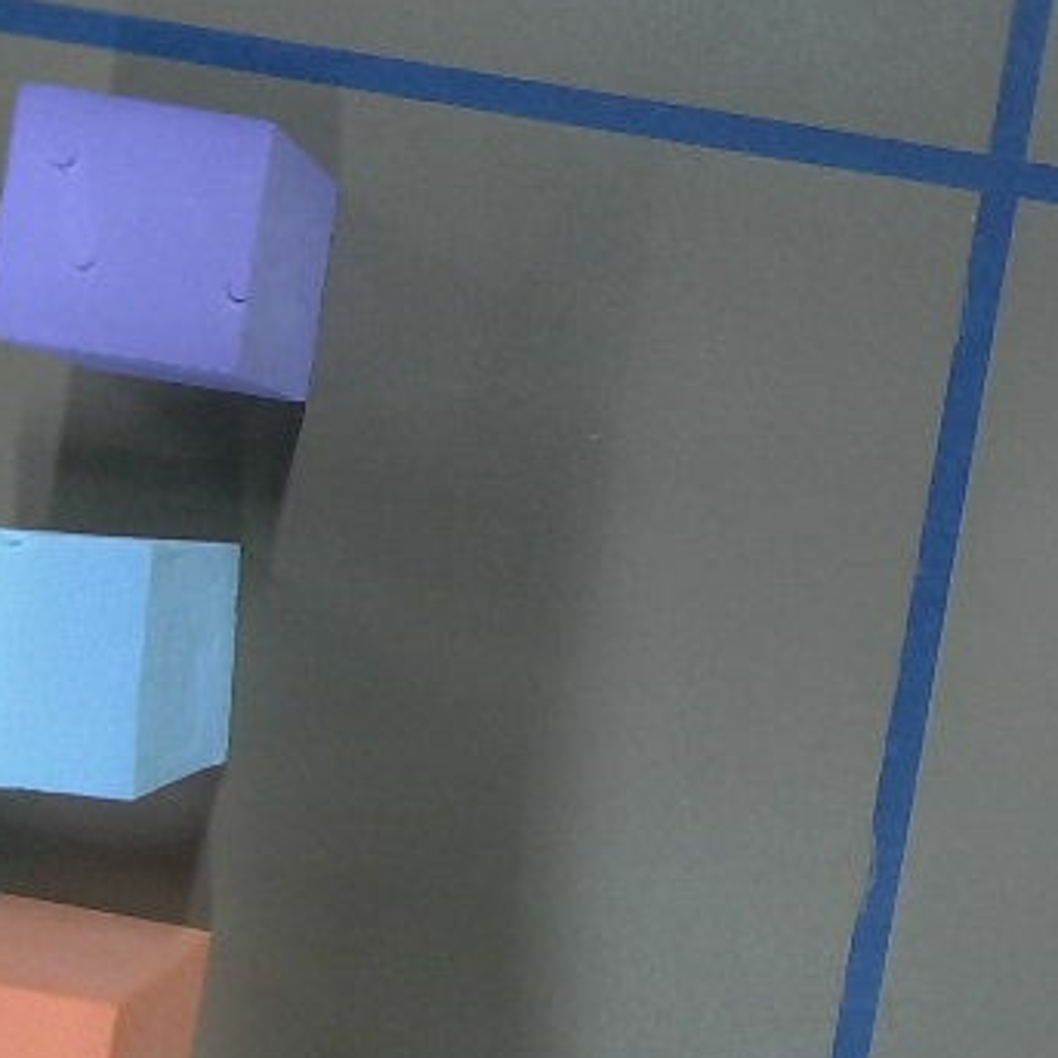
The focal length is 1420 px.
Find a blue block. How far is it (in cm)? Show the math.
Position in the image: (60, 655)
Endpoints: (55, 794), (72, 536)
Size in the image = √((72 − 55)² + (794 − 536)²) = 259 px
Physical size ≈ 5.7 cm
Distance from the camera = focal length × physical size / size in the image = 1420 × 5.7 / 259 = 31.3 cm
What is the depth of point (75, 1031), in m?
0.327
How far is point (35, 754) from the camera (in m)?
0.311
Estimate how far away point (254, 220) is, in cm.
33.0
